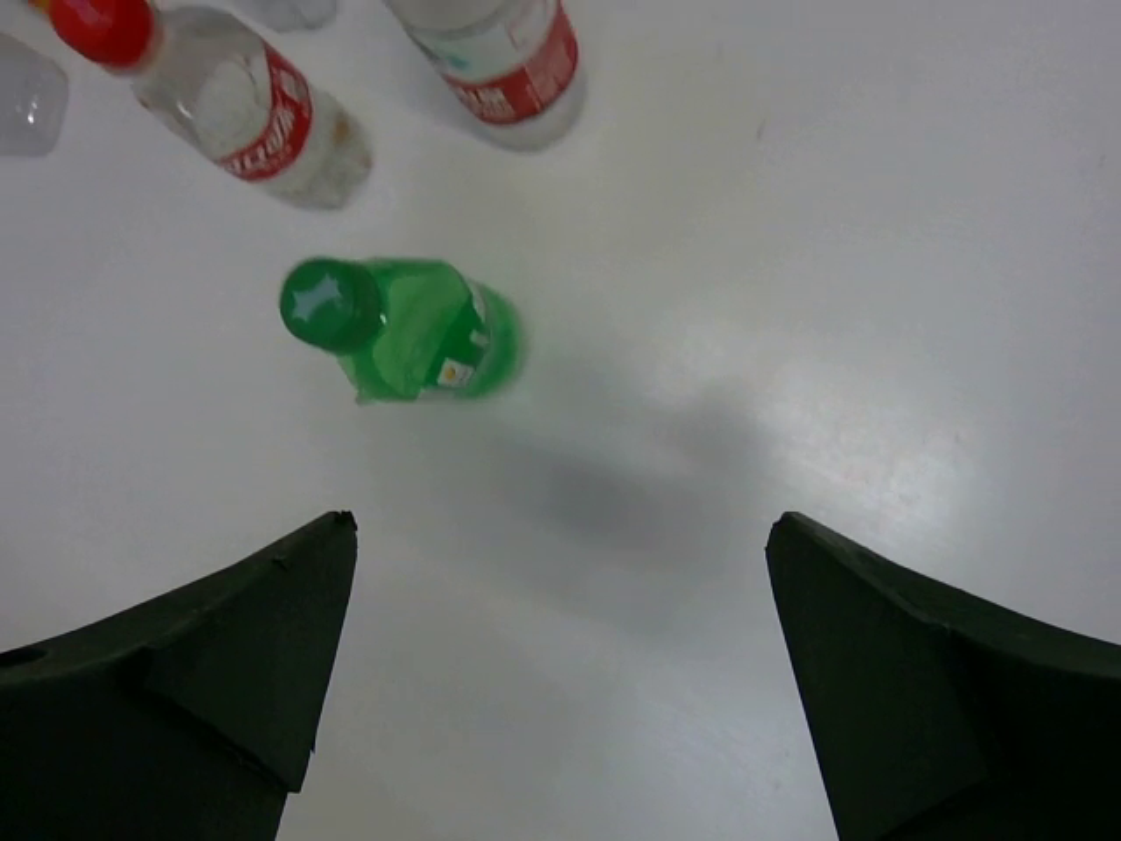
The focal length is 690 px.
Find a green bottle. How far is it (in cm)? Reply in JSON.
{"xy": [414, 332], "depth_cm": 25.9}
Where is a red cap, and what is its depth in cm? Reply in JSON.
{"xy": [111, 34], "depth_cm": 24.0}
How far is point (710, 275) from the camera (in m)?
0.350
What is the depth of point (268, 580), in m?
0.106
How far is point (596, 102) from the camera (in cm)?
36.0
